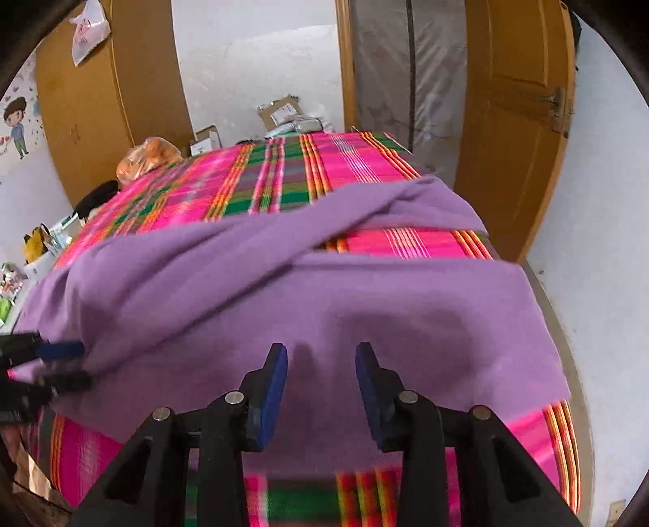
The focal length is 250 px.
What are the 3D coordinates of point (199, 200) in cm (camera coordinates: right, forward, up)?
(-18.9, 33.3, 12.8)

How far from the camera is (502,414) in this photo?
0.10m

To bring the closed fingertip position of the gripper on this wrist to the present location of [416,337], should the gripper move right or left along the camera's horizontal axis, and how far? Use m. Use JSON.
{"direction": "right", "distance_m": 0.059}

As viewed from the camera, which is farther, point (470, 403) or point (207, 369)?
point (207, 369)

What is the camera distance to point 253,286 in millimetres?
187

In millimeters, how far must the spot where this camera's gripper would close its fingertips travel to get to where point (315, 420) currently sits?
38

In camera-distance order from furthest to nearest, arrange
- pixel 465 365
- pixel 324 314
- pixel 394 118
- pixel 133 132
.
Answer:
1. pixel 394 118
2. pixel 133 132
3. pixel 324 314
4. pixel 465 365

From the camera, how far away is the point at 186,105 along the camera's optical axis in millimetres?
1059

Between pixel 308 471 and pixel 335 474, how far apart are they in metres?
0.01

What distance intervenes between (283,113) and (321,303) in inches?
49.23

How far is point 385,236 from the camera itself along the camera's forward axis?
0.23 metres

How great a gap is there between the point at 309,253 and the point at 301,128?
1.09 metres

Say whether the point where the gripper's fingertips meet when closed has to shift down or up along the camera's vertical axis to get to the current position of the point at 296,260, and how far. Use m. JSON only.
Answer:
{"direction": "up", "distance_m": 0.056}

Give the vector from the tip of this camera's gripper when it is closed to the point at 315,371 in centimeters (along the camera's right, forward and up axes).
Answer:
(-0.5, 1.1, -1.4)

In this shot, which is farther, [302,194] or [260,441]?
[302,194]

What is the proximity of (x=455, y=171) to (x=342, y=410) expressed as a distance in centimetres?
195.7

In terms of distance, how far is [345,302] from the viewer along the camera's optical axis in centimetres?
17.2

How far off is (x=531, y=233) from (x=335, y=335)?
1024 mm

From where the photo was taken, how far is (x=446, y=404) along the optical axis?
4.60 inches

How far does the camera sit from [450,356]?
13.6 cm

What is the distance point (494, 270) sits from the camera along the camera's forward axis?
0.597ft

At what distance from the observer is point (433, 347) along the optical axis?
5.58 inches

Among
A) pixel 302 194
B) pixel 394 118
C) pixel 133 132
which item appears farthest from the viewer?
pixel 394 118

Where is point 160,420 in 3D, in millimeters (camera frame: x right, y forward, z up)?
(-51, 57, -43)

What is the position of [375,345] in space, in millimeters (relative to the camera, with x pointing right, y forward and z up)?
(32, 148, -37)

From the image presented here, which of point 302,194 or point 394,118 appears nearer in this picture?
point 302,194

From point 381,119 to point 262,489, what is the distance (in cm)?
177.8
